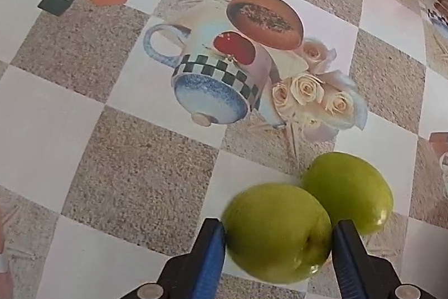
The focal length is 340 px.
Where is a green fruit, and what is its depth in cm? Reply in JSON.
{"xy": [276, 226], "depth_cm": 11.2}
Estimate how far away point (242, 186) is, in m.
0.18
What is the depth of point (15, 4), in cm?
15.4
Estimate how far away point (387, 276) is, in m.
0.09
